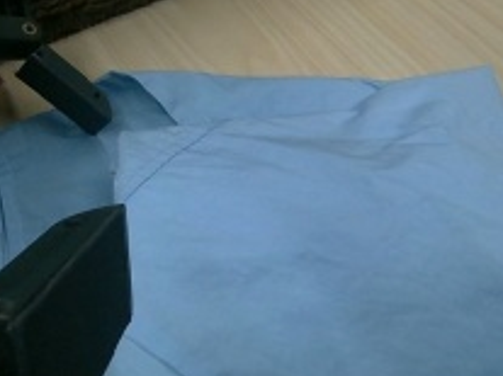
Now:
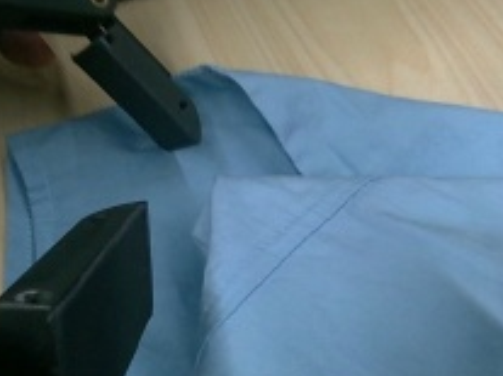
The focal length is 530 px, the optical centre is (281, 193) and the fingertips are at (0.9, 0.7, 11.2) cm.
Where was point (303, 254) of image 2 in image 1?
[177, 160]
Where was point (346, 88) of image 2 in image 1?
[213, 75]
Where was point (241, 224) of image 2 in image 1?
[137, 151]
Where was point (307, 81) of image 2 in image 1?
[184, 72]
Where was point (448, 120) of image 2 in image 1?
[287, 86]
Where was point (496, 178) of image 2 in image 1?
[314, 112]
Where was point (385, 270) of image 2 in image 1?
[229, 161]
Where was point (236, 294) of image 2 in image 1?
[133, 184]
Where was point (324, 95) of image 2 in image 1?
[197, 80]
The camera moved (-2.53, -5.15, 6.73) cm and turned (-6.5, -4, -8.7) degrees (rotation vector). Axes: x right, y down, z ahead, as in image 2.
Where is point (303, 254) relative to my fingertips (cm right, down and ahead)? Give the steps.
In image 1: (177, 160)
Lens distortion: small
Corrected for the turn = (177, 160) rotated by (6.5, 4, 8.7) degrees = (224, 87)
Shift in y = 87 − 254 = -167 px
Pixels from centre = 87 − 193 = -106 px
Depth = (focal length × move down − pixels from centre × move ahead) ÷ shift = (530 × (-5.15) − (-106) × 6.73) ÷ (-167) = (-2729.5 − (-713.38)) ÷ (-167) = -2016.12 ÷ (-167) = 12.1 cm
Right of the camera = (x − centre x) × depth ÷ focal length = (303 − 281) × 12.1 ÷ 530 = 0.5 cm
Down from the camera = (y − centre y) × depth ÷ focal length = (254 − 193) × 12.1 ÷ 530 = 1.4 cm
Offset = (right, down, depth) − fingertips = (0.5, 1.4, 12.1) − (0.9, 0.7, 11.2) = (-0.4, 0.7, 0.9) cm
Between the fingers? maybe
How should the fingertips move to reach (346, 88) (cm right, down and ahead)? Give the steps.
In image 1: (213, 75)
Lens distortion: small
Corrected for the turn = (213, 75) rotated by (6.5, 4, 8.7) degrees = (272, 5)
Shift in y = 5 − 88 = -83 px
Pixels from centre = 5 − 193 = -188 px
Depth = (focal length × move down − pixels from centre × move ahead) ÷ shift = (530 × (-5.15) − (-188) × 6.73) ÷ (-83) = (-2729.5 − (-1265.24)) ÷ (-83) = -1464.26 ÷ (-83) = 17.6 cm
Right of the camera = (x − centre x) × depth ÷ focal length = (346 − 281) × 17.6 ÷ 530 = 2.2 cm
Down from the camera = (y − centre y) × depth ÷ focal length = (88 − 193) × 17.6 ÷ 530 = -3.5 cm
Offset = (right, down, depth) − fingertips = (2.2, -3.5, 17.6) − (0.9, 0.7, 11.2) = (1.3, -4.2, 6.4) cm
Between the fingers? no
